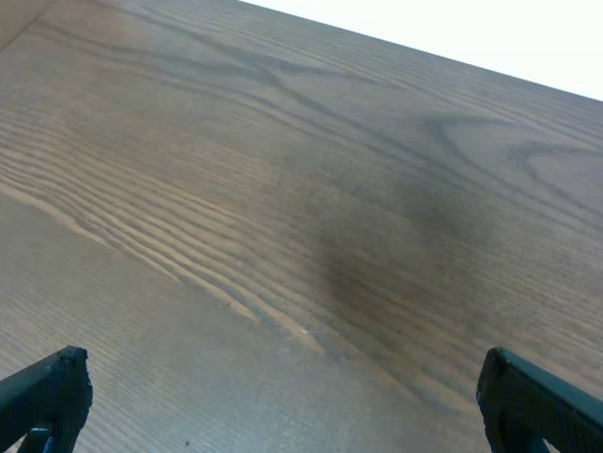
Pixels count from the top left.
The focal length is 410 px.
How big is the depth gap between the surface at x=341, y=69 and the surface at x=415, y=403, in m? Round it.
0.15 m.
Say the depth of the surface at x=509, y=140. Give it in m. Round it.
0.41 m.
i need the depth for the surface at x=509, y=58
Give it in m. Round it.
0.43 m.
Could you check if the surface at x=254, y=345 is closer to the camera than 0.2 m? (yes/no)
No.
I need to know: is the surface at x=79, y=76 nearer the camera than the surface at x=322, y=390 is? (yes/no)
No.
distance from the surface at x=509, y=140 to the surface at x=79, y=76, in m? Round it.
0.48 m.
